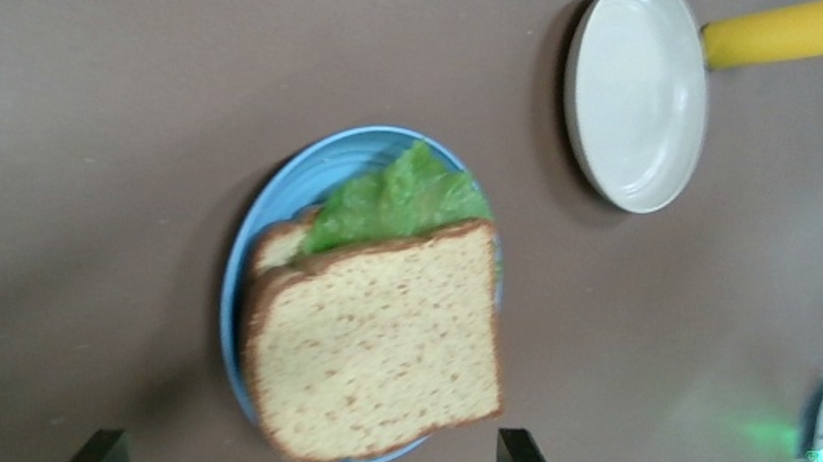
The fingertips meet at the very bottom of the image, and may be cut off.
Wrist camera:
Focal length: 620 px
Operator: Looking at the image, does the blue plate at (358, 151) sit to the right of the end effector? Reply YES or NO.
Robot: YES.
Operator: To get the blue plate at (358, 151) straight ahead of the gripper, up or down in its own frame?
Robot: up
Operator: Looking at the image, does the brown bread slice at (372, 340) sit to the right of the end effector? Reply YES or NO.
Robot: YES.
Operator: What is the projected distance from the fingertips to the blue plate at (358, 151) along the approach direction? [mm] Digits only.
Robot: 211
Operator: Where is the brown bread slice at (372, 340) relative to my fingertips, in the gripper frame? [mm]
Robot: 19 right, 22 down and 160 forward
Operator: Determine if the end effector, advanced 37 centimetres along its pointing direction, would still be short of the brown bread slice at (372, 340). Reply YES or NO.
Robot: NO.
